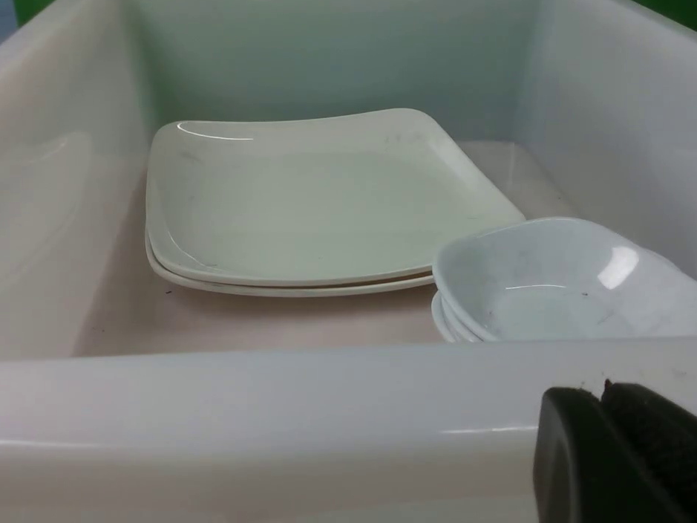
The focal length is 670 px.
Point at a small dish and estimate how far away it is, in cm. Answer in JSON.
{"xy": [548, 278], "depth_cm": 36.9}
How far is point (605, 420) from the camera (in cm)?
10.1
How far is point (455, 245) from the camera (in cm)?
36.4
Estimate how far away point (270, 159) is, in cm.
53.7
